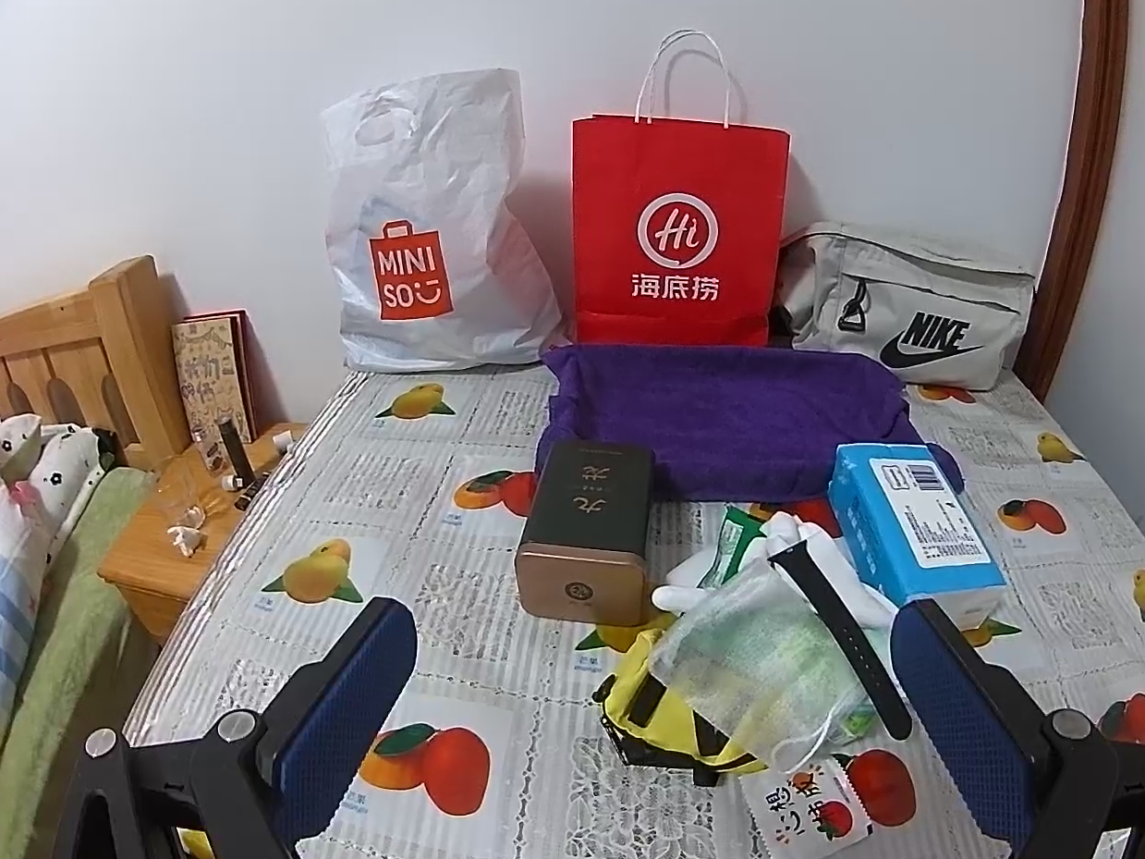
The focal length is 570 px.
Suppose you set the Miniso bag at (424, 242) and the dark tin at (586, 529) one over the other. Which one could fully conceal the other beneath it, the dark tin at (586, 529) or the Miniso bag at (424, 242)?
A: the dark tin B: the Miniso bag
B
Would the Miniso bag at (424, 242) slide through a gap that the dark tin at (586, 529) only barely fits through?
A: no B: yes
A
